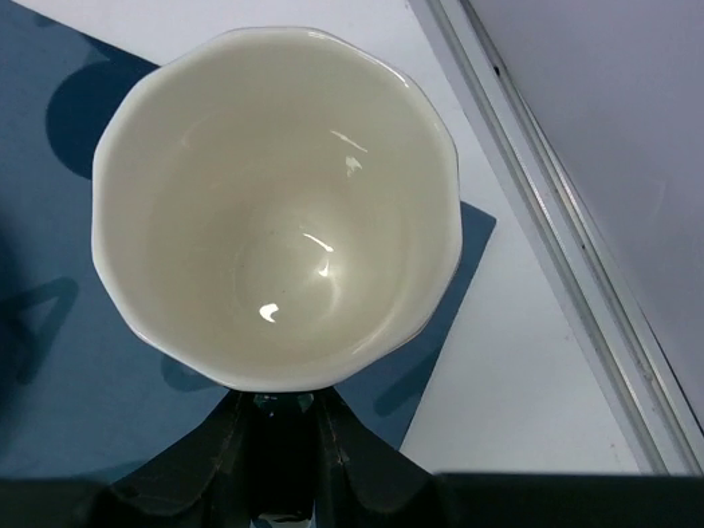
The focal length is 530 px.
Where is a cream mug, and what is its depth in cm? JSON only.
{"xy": [279, 233], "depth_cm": 14.6}
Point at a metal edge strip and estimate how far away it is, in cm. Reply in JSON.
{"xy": [664, 434], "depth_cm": 29.8}
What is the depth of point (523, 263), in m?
0.301
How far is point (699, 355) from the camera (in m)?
0.302
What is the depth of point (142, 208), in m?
0.122
